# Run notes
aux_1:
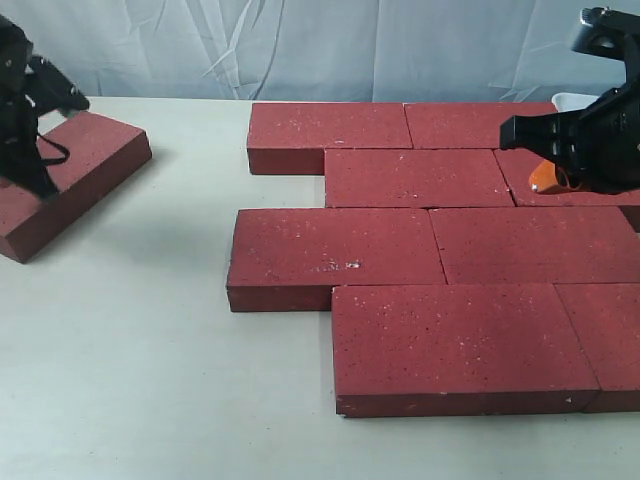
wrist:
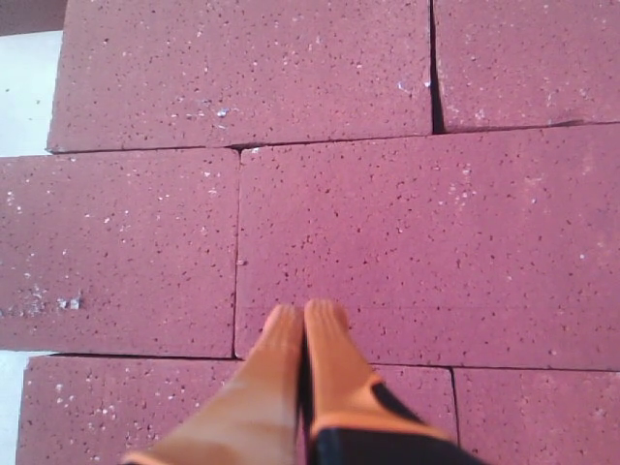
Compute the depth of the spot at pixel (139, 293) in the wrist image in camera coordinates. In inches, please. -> 10.9
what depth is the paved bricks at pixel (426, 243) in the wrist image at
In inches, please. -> 9.8
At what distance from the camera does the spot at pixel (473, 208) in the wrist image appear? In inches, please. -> 9.8
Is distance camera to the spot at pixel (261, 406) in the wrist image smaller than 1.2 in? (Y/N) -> N
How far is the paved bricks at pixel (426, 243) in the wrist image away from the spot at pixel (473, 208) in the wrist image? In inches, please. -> 1.2
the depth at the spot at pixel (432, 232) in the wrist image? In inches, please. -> 9.8
